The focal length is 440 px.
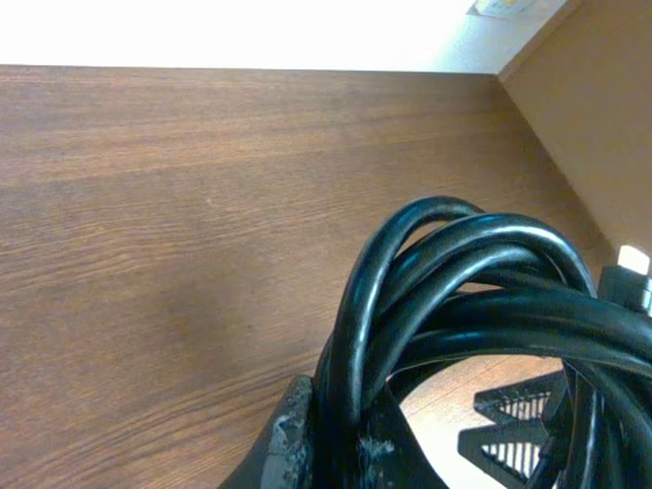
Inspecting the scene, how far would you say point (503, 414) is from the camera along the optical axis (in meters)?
0.34

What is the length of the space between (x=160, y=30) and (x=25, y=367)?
0.37 metres

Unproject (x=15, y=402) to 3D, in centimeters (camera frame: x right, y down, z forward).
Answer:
(-23.3, 11.9, 34.2)

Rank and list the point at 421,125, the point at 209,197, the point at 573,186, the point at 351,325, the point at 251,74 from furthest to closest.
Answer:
the point at 573,186 → the point at 421,125 → the point at 251,74 → the point at 209,197 → the point at 351,325

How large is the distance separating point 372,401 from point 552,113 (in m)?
0.95

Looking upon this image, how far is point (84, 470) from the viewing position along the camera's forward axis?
1.110ft

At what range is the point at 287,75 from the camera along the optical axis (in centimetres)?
64.0

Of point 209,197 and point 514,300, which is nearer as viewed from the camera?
point 514,300

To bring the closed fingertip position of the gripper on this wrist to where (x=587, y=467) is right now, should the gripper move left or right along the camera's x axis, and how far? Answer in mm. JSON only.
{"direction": "right", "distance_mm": 54}

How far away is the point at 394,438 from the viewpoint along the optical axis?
0.07 metres

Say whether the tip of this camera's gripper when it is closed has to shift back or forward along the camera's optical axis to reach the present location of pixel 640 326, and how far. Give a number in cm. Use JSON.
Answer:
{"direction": "back", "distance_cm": 1.9}

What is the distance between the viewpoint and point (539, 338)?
82 millimetres

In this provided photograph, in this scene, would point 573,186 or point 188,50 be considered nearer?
point 188,50

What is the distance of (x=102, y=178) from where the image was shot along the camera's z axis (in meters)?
0.45

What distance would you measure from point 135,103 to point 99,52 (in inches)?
2.55

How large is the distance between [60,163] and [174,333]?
0.665 ft

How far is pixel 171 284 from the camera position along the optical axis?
43.2 cm

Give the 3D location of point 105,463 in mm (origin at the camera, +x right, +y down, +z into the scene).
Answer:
(-169, 169, 345)

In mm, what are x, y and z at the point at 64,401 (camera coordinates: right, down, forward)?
(-205, 123, 354)

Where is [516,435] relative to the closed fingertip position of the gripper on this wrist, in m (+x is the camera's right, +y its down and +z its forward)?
(0.111, 0.081, 0.163)

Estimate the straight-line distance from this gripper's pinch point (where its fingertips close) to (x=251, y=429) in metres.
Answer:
0.34

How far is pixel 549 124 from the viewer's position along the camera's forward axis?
0.87 metres

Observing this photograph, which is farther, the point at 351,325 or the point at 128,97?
the point at 128,97

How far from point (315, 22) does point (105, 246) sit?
393 millimetres

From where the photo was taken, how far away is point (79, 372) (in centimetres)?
36.7

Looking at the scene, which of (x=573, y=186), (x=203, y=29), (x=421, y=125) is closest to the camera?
(x=203, y=29)

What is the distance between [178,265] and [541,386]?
1.128 ft
